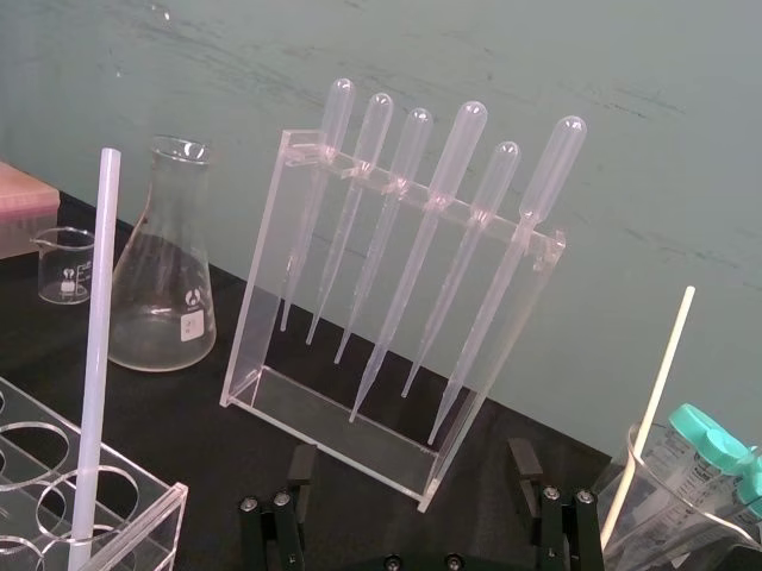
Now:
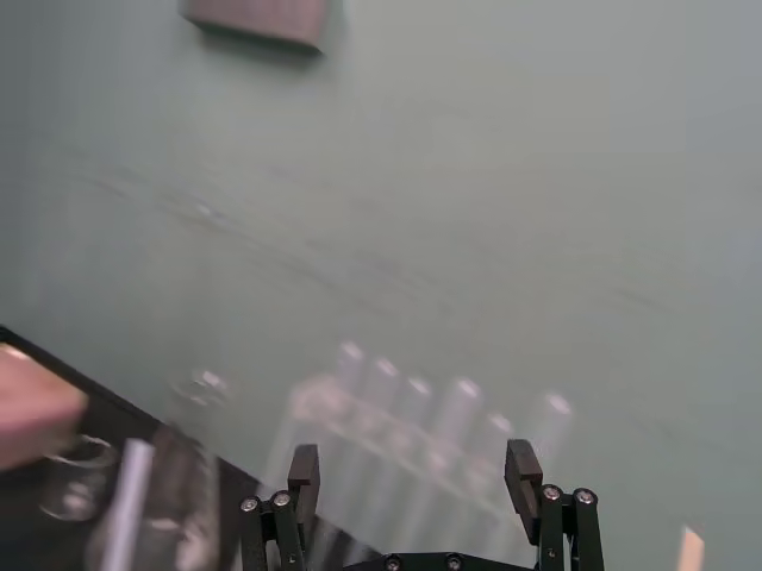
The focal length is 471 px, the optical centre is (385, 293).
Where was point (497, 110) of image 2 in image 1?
out of view
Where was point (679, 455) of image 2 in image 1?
[672, 257]
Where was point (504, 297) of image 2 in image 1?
[505, 100]
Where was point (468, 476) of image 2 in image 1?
[474, 209]
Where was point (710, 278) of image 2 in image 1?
[735, 63]
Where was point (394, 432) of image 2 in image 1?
[394, 169]
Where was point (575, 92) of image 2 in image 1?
out of view
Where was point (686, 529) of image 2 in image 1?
[668, 327]
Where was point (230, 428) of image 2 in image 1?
[223, 260]
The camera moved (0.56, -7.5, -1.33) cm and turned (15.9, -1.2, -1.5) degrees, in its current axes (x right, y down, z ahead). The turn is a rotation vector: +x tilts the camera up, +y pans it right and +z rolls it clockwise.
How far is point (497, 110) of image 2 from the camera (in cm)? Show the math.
Match in image 1: out of view, so can't triangulate
Depth by eye ~ 62.8 cm
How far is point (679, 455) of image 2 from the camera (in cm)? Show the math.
Match in image 1: (672, 257)
Lens distortion: small
Without the rotation = (672, 257) rotated by (-15.9, 1.2, 1.5) degrees = (691, 397)
Shift in y = 397 - 455 = -58 px
Pixels from centre = 397 - 293 = 104 px
Depth = (focal length * move down - pixels from centre * move ahead) / shift = (471 * (-7.5) - 104 * (-1.33)) / (-58) = (-3532.5 - (-138.32)) / (-58) = -3394.18 / (-58) = 58.5 cm
